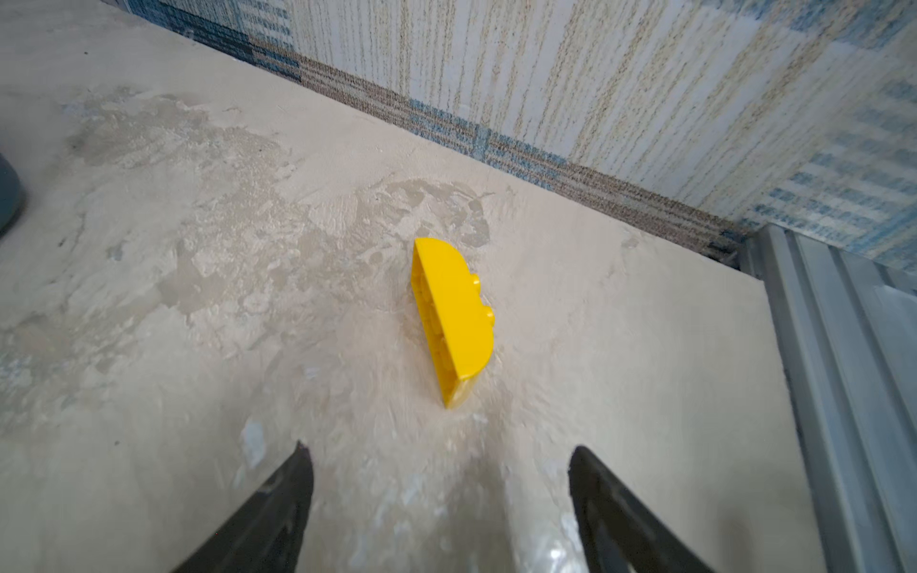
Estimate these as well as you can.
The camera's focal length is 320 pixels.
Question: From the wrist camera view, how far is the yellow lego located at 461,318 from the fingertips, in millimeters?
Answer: 48

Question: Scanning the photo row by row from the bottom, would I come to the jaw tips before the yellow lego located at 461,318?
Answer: yes

